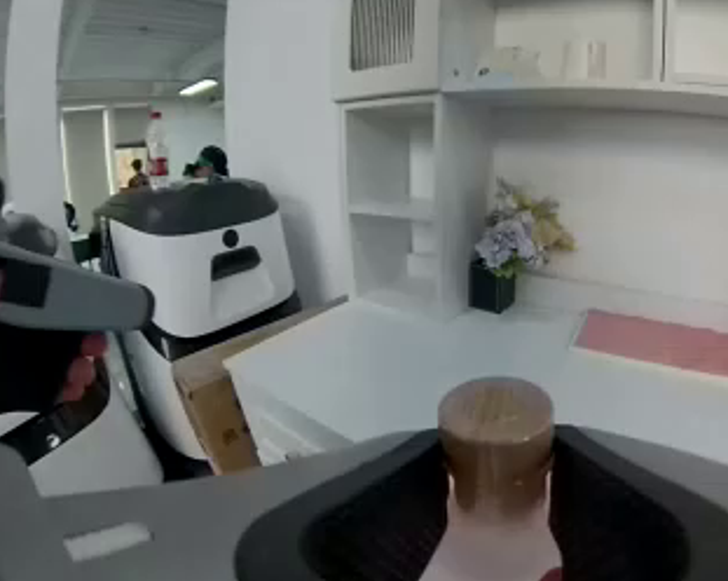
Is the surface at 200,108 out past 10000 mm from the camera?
no
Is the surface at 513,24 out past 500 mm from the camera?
yes
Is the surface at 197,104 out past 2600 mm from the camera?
yes
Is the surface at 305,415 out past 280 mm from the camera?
yes
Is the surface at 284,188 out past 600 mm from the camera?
yes
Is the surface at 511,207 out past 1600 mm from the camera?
no
